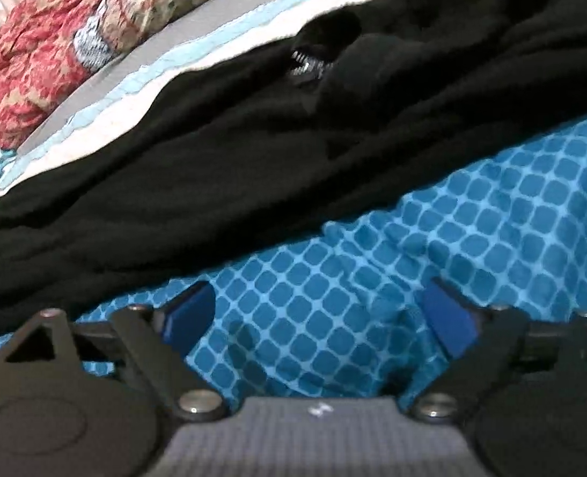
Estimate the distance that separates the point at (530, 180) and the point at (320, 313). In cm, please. 10.2 cm
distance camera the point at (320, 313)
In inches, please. 6.4 in
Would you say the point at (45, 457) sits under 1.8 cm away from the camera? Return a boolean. false
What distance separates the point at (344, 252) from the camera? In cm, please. 17.2 cm
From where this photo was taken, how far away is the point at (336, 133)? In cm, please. 19.0 cm
